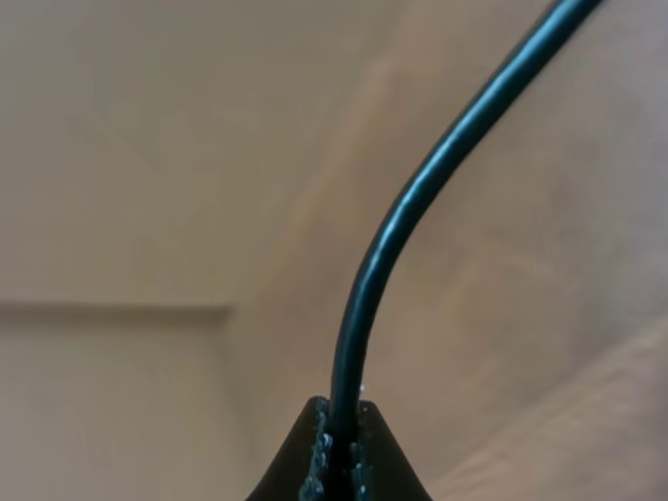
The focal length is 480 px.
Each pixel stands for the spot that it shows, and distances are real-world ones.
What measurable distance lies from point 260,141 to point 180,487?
0.444 meters

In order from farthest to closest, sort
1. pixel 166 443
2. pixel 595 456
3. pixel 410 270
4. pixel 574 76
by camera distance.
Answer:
pixel 166 443 > pixel 410 270 > pixel 574 76 > pixel 595 456

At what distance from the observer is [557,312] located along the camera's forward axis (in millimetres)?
326

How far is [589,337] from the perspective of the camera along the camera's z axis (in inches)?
12.09

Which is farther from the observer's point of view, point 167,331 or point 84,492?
point 167,331

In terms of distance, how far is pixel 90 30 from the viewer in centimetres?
41.1

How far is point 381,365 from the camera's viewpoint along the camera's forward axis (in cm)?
47.4

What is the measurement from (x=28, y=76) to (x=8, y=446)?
16.46 inches

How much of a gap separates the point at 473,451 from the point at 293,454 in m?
0.356

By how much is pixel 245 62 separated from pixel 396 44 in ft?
0.508

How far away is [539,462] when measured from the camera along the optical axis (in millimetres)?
329

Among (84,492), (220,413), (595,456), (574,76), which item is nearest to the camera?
(595,456)

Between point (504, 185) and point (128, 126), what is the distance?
1.217ft

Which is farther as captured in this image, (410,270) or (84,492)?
(84,492)

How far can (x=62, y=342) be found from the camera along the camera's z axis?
0.676m

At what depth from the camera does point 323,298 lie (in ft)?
1.872

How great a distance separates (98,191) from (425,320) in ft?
1.261

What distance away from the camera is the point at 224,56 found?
0.466m

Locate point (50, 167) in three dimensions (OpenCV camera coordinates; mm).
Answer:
(-291, -85, 496)

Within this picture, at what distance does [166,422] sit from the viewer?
66.3cm

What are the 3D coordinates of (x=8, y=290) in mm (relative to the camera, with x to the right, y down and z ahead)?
(-409, 51, 607)

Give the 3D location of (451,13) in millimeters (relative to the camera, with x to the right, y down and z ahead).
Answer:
(107, -215, 428)

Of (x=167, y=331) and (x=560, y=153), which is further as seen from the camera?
(x=167, y=331)
